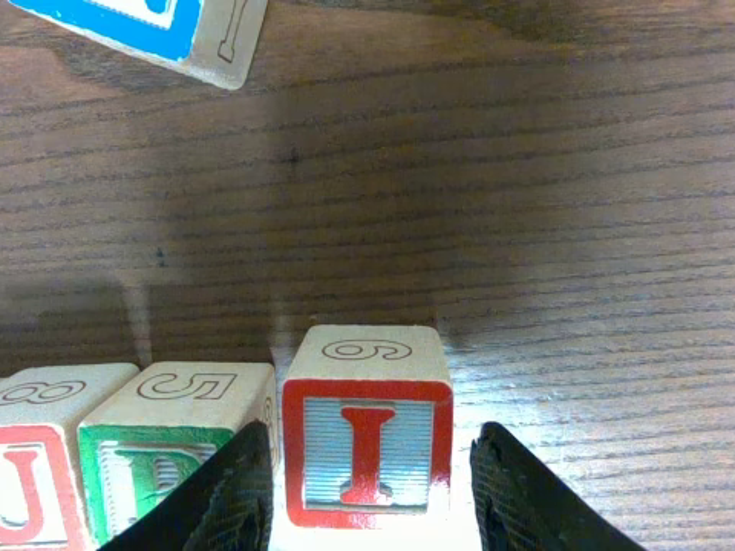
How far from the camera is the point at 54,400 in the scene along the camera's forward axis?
0.331 feet

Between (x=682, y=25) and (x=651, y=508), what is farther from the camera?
(x=651, y=508)

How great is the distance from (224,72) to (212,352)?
0.062 meters

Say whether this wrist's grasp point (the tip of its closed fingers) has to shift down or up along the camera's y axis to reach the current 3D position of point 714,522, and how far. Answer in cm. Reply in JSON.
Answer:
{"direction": "down", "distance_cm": 2.7}

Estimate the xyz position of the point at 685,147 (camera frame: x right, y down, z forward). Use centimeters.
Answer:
(6.7, -2.7, 10.3)

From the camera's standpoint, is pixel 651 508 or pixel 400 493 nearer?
pixel 400 493

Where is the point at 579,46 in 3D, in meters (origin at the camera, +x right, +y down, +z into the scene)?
(0.043, -0.046, 0.100)

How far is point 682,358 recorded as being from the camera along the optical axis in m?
0.113

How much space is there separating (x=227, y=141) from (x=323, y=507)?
3.01 inches

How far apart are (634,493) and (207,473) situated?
0.340 feet

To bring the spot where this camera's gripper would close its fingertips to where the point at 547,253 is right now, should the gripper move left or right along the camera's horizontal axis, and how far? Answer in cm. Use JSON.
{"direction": "right", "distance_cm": 4.0}

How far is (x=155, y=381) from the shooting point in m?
0.108

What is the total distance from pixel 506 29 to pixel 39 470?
0.124 metres

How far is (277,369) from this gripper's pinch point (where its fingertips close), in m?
0.033

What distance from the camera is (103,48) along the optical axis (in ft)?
0.342

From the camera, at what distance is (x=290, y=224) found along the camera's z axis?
0.362 feet

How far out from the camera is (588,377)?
0.115 meters

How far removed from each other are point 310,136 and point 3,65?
0.068m

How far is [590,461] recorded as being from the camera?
12.0 centimetres

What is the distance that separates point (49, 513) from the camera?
0.093m

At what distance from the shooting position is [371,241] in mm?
110

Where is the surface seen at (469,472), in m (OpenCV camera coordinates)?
(0.016, 0.031, 0.078)

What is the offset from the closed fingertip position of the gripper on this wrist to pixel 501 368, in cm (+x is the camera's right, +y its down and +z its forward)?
(3.2, -1.2, 2.0)

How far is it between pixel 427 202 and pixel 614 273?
0.146ft
